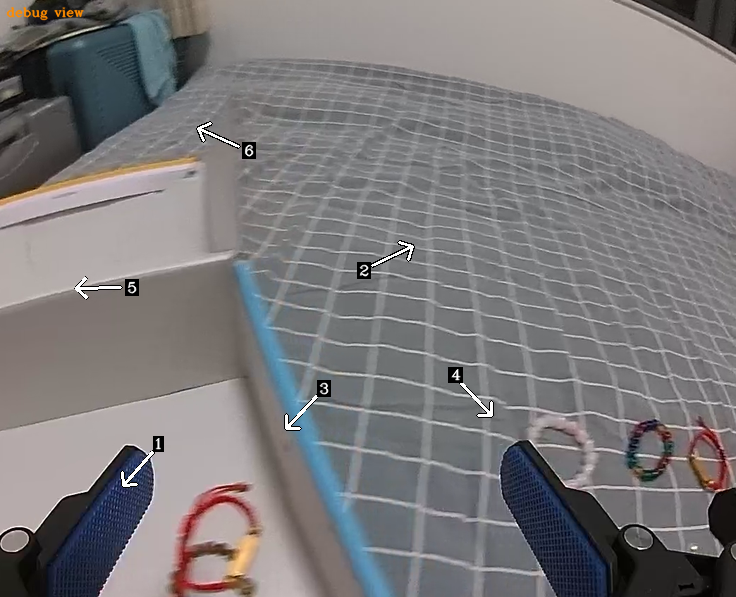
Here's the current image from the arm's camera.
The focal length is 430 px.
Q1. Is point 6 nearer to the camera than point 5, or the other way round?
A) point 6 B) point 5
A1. B

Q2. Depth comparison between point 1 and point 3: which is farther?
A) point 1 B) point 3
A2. B

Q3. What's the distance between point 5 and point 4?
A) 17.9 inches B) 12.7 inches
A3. B

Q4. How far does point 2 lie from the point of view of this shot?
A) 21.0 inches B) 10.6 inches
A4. A

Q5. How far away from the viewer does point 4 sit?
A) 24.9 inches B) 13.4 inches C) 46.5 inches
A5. B

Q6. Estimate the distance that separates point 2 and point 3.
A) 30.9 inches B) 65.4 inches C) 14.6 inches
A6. C

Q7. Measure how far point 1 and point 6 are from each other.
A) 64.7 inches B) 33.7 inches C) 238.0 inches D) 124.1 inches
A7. B

